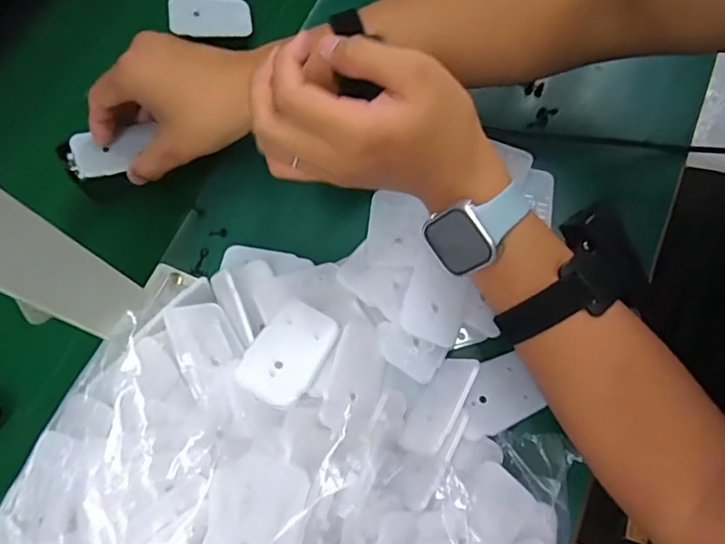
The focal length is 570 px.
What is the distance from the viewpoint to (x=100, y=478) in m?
0.305

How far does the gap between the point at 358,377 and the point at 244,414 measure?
75 millimetres

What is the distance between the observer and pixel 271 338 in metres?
0.362

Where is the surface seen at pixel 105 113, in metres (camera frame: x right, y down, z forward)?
(-0.186, -0.115, 0.415)

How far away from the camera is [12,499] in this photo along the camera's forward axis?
0.333 meters

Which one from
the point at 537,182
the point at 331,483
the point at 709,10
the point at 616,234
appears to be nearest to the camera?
the point at 331,483

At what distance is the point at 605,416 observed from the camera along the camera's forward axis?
1.057ft

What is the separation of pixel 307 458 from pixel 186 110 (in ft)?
0.813

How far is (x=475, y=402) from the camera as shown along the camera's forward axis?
0.379m

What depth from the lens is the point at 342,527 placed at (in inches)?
13.05

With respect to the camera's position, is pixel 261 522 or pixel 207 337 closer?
pixel 261 522

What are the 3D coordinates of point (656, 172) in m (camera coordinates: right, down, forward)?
(0.226, -0.076, 0.431)

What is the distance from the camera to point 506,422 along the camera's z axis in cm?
37.7

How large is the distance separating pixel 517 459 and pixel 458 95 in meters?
0.229

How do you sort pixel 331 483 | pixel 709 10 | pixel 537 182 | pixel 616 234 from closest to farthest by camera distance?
pixel 331 483, pixel 709 10, pixel 616 234, pixel 537 182

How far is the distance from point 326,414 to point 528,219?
0.171 meters

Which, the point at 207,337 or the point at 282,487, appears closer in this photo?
the point at 282,487

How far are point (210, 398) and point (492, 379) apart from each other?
0.184 metres

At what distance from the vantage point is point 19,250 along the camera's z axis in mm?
268

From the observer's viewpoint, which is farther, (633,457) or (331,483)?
(633,457)

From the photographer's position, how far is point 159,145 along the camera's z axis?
1.347ft

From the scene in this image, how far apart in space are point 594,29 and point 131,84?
1.007 ft

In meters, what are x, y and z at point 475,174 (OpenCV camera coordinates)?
(0.066, -0.058, 0.333)
